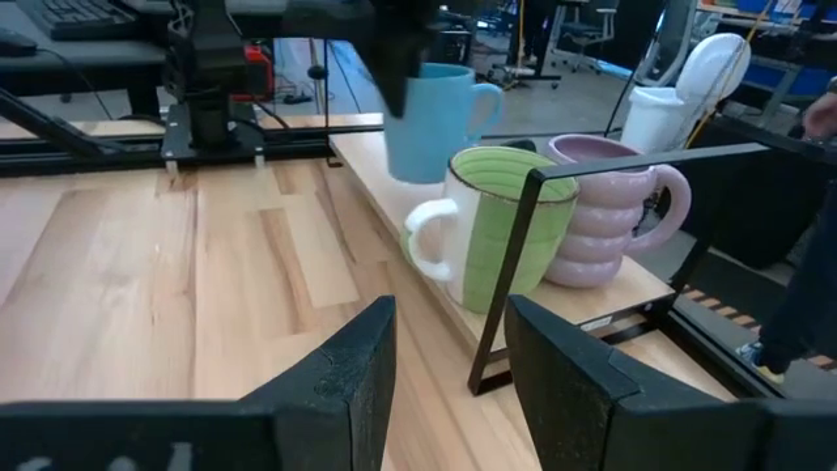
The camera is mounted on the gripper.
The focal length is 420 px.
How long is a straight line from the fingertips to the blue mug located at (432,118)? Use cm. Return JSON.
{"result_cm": 28.5}
